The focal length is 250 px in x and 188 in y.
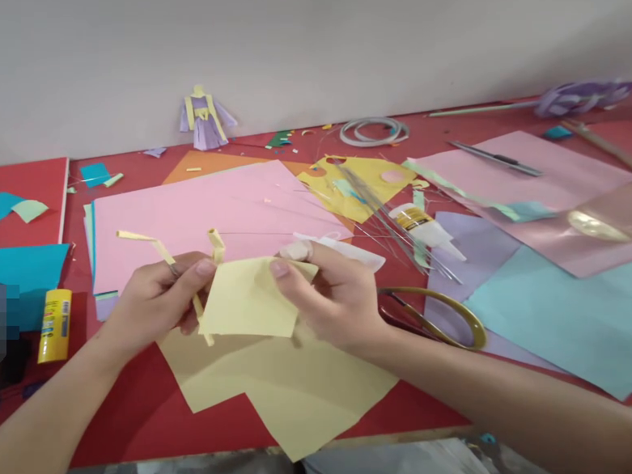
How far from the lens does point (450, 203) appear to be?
0.418 m

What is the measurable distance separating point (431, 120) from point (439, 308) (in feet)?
1.443

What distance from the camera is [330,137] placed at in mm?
486

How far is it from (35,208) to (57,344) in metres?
0.276

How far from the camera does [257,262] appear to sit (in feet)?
0.571

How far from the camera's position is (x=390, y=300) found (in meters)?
0.293

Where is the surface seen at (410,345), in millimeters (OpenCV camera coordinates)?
(65, 107, 216)

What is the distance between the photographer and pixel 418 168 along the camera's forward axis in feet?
1.475

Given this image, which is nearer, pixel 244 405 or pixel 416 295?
pixel 244 405

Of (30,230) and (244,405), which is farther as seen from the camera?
(30,230)

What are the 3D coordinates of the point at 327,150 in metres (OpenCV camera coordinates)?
(0.012, -0.185, 0.461)

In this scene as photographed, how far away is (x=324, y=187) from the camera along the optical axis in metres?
0.400

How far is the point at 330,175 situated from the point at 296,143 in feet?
0.385

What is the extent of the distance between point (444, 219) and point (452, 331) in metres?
0.179

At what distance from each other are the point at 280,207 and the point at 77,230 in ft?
0.966

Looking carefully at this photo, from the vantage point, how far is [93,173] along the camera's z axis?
34.7cm

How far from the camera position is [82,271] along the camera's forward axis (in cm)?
24.2

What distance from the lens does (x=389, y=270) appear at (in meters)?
0.331

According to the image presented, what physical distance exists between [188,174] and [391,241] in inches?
12.51

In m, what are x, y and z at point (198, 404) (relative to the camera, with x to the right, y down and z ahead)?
(-0.098, 0.199, 0.192)
